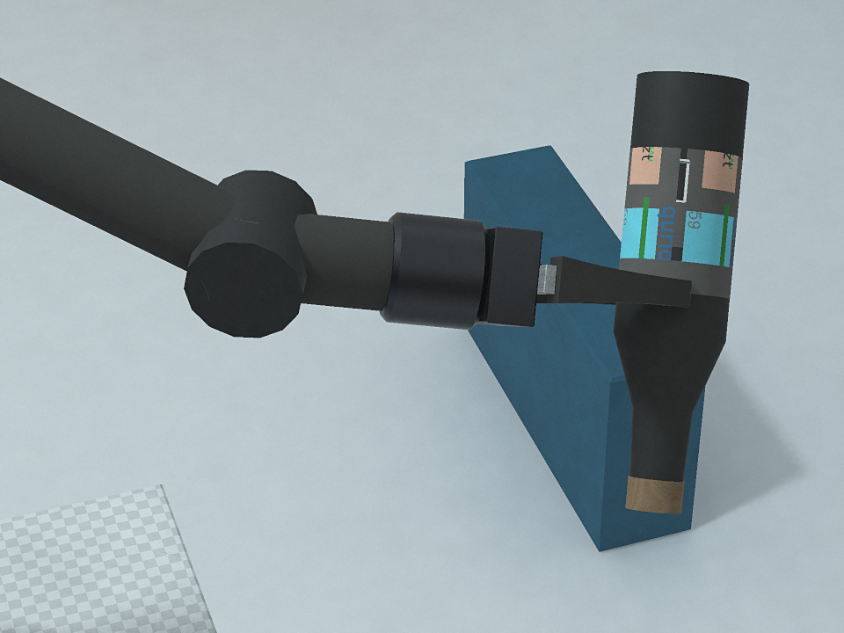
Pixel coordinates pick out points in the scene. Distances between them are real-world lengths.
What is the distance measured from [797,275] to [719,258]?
72.42 inches

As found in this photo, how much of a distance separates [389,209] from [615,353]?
760 mm

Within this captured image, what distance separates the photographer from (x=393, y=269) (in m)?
1.088

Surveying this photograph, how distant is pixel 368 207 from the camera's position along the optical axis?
10.016 feet

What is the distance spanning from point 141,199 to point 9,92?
0.085m

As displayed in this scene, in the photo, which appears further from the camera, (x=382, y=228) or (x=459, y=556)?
(x=459, y=556)

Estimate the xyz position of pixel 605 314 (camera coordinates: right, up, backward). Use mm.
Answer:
(208, 2, -2419)

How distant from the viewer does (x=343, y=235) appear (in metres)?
1.091

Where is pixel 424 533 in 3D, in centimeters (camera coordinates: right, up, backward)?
(0.3, -25.5, -251.0)

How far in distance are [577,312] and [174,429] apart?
0.561 metres

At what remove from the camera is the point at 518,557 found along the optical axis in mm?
2477

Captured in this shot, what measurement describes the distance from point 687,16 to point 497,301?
2486 mm

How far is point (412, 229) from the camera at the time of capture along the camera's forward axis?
1094 millimetres

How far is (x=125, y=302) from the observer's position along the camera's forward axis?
2872 millimetres

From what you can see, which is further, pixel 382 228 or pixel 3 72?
pixel 3 72

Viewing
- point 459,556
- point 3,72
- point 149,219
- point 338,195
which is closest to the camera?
point 149,219

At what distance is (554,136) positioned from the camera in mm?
3201

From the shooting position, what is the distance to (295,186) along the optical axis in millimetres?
1110

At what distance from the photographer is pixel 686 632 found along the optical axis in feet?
7.811

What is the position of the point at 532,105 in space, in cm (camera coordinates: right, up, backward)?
(17.0, 32.3, -327.1)

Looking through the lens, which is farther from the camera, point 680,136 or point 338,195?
point 338,195

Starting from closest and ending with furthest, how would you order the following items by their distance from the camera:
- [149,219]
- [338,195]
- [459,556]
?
[149,219] < [459,556] < [338,195]

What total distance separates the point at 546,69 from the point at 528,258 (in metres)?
2.302
